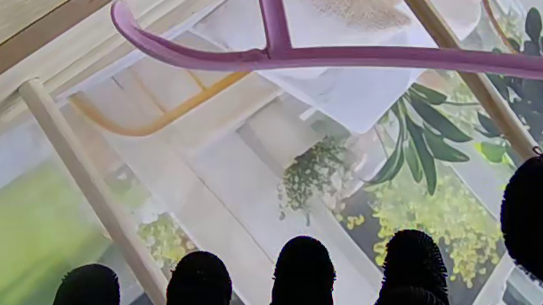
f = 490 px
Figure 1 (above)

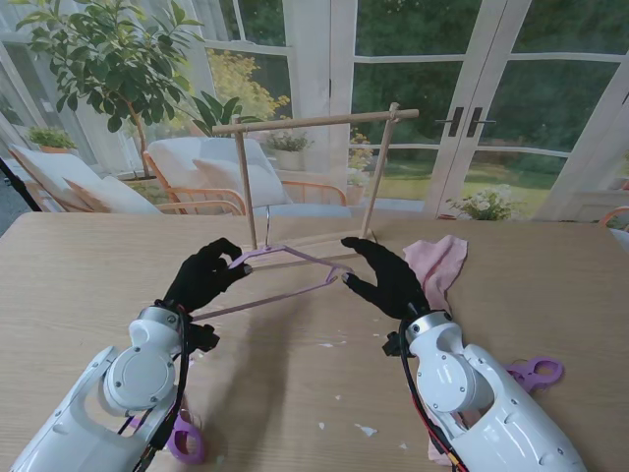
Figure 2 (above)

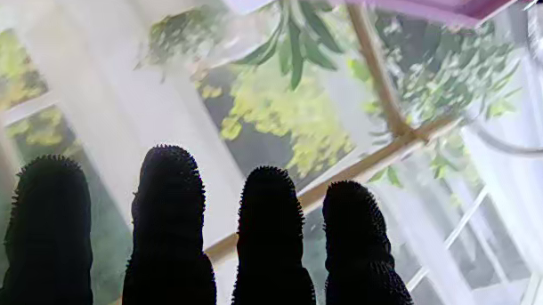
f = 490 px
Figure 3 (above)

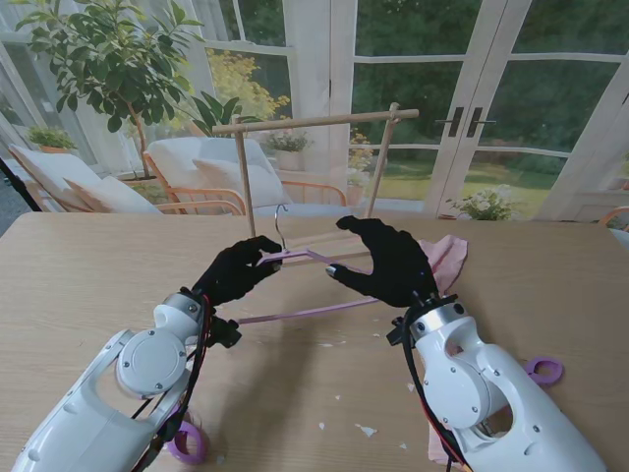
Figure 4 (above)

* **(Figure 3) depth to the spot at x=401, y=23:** 688 mm
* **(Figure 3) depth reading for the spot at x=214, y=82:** 541 mm
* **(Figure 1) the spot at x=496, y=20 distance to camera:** 648 mm
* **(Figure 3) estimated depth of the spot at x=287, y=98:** 587 mm
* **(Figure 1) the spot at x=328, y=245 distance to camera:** 505 mm
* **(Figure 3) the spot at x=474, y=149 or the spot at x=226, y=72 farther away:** the spot at x=474, y=149
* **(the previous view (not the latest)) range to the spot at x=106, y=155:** 475 mm
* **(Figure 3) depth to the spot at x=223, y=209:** 525 mm
